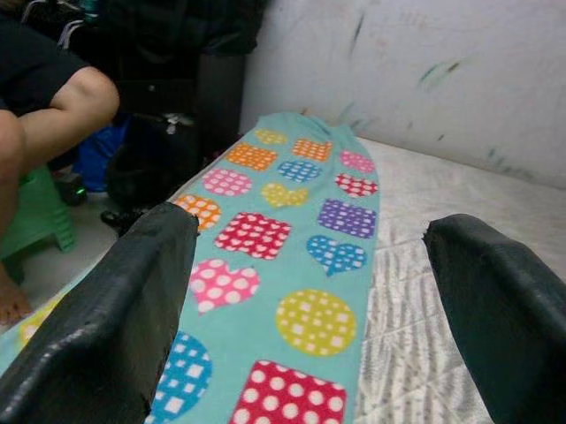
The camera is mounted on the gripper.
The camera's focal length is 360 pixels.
* **the surface at <24, 291> distance from lens:** 970mm
* **closer: the surface at <197, 64> or the surface at <405, 360>:** the surface at <405, 360>
* **the surface at <303, 348> to the surface at <24, 291> straight line:** 852mm
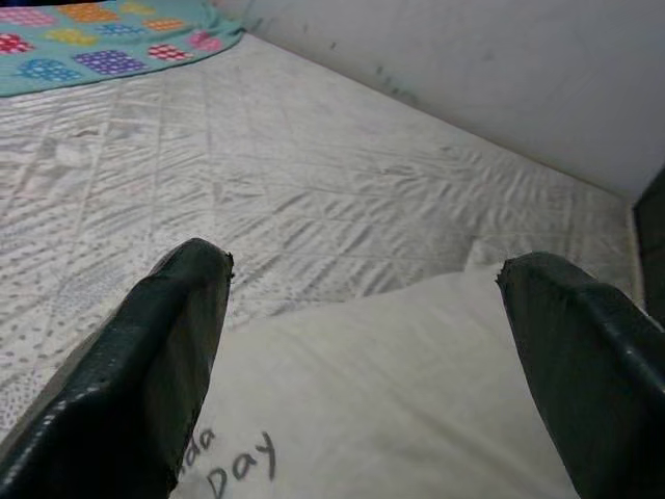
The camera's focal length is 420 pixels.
* **the surface at <64, 27> distance from lens:** 1117mm
* **closer: the surface at <614, 351> or the surface at <640, 219>:** the surface at <614, 351>
* **the surface at <316, 420> to the surface at <614, 351> straight line:** 277mm
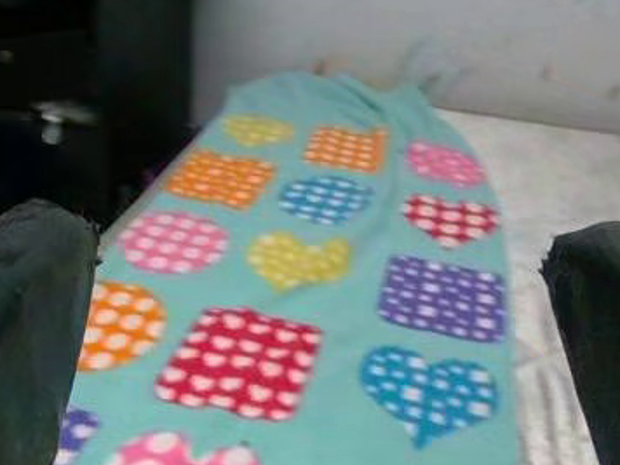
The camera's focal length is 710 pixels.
* **the surface at <94, 347> distance from lens:** 637mm
* **closer: the surface at <364, 307> or the surface at <39, 107>:** the surface at <364, 307>
* **the surface at <237, 370> to the surface at <39, 107> straight line:** 638mm
